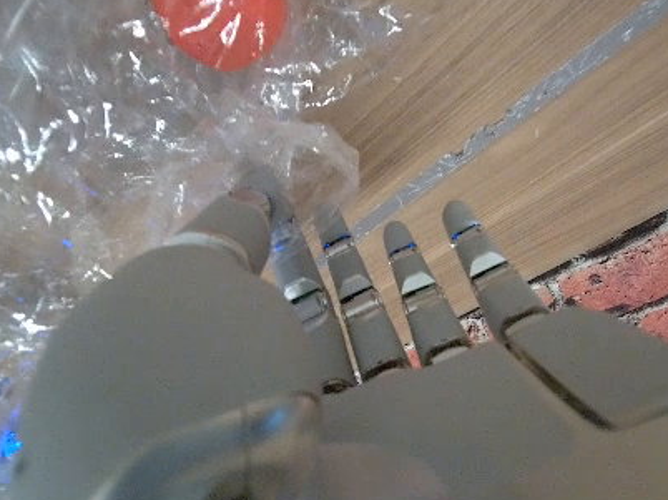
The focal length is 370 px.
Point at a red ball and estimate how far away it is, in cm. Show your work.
Location: (218, 14)
Endpoints: (163, 24), (284, 24)
Apparent size = 284 - 163 = 121 px
Real size ≈ 4.6 cm
Depth = focal length × real size / apparent size = 370 × 4.6 / 121 = 14.1 cm
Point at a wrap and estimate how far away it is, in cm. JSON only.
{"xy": [9, 196], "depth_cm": 18.4}
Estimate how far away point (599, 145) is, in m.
0.276
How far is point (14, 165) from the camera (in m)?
0.171
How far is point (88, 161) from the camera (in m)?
0.174
